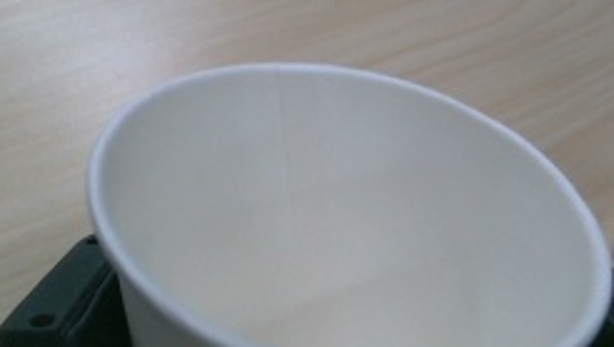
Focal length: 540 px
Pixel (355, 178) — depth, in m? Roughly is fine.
0.10m.
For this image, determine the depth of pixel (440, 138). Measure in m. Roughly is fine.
0.10m.
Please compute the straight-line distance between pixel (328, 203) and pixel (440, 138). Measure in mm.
23mm.
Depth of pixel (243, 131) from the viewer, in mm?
94mm.
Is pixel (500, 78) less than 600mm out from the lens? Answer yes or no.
Yes.
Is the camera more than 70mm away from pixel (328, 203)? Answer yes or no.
Yes.
